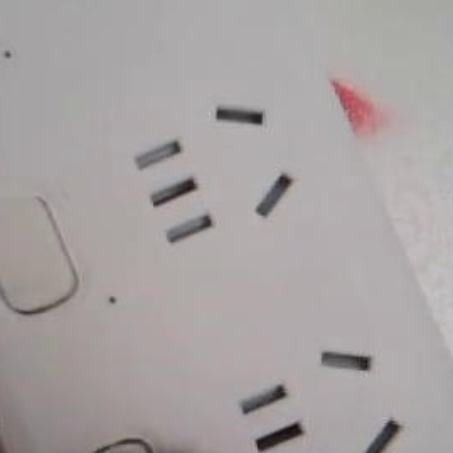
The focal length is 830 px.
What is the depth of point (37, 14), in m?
0.133
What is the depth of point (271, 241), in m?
0.131
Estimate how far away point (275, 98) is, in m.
0.132
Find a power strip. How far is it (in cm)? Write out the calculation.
Pixel: (169, 263)
Endpoints: (7, 449), (411, 272)
Span in the image = √((411 - 7)² + (449 - 272)²) = 441 px
True span ≈ 7.0 cm
Distance = focal length · true span / span in the image = 830 · 7.0 / 441 = 13.2 cm
